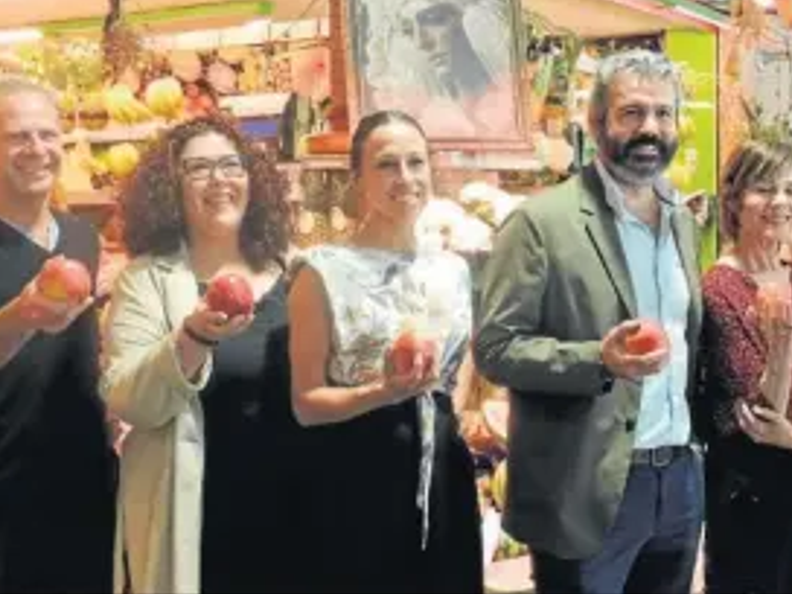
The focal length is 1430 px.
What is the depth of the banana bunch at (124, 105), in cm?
292.7
